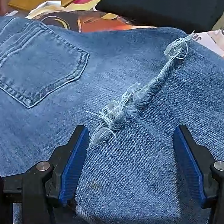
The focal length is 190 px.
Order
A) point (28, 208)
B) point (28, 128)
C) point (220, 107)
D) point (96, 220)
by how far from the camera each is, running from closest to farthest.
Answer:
point (28, 208) < point (96, 220) < point (220, 107) < point (28, 128)

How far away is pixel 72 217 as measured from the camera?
100 mm

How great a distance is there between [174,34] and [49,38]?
16.4 centimetres

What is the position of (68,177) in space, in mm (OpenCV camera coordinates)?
(-20, 30, 79)

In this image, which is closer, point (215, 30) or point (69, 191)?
point (69, 191)

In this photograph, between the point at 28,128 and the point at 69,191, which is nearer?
the point at 69,191

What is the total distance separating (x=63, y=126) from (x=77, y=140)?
46 millimetres

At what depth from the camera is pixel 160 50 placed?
0.570 ft

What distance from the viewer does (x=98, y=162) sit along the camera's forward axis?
0.11 m

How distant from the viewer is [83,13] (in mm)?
337

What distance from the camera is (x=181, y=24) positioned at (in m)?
0.27

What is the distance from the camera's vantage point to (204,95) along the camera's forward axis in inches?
5.05

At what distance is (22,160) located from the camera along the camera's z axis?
5.16 inches

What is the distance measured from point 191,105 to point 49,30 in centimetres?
21.7

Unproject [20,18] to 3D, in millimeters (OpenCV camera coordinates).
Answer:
(-162, -152, 264)

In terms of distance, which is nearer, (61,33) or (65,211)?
(65,211)

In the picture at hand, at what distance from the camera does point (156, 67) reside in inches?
6.45

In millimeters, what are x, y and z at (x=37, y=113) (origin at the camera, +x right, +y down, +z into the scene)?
(-68, 3, 161)

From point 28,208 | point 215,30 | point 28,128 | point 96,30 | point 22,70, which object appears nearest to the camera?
point 28,208

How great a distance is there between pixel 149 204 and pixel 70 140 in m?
0.06

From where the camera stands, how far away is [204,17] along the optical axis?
0.26 meters

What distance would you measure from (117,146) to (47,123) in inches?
2.62

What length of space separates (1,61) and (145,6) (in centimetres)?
26.8
